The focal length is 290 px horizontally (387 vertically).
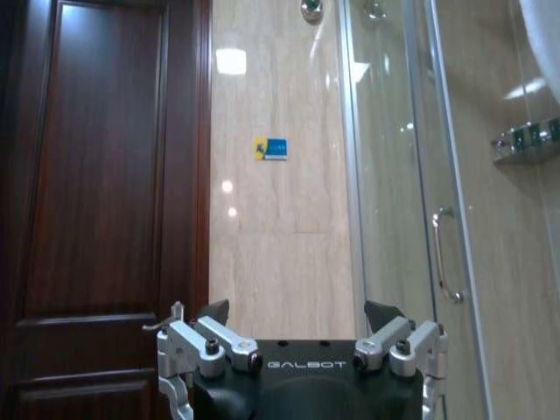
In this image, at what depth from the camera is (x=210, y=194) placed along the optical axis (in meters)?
0.99

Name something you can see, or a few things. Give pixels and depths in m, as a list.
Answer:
- shower door handle (439, 255): 0.617 m
- blue wall sticker (271, 149): 1.049 m

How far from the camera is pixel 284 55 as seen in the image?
1.12m

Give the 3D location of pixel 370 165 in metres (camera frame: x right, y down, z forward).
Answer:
(0.309, -0.130, 1.020)

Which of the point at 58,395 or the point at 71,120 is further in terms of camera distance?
the point at 71,120

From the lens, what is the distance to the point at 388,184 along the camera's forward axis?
94.6 centimetres

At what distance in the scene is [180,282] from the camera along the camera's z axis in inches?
39.75

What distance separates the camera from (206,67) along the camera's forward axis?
104.9cm

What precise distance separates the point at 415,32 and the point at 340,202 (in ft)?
1.55

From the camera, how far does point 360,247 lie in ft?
3.28

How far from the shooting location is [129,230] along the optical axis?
101.4cm

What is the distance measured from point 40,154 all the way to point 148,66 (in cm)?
44.3

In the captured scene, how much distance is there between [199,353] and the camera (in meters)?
0.14

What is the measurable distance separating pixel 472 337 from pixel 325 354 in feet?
1.78

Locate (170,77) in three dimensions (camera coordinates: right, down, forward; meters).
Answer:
(-0.449, -0.406, 1.130)

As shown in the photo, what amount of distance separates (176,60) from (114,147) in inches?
13.83

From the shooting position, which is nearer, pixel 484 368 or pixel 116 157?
pixel 484 368

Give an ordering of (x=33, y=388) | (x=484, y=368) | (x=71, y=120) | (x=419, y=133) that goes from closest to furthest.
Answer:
(x=484, y=368)
(x=419, y=133)
(x=33, y=388)
(x=71, y=120)
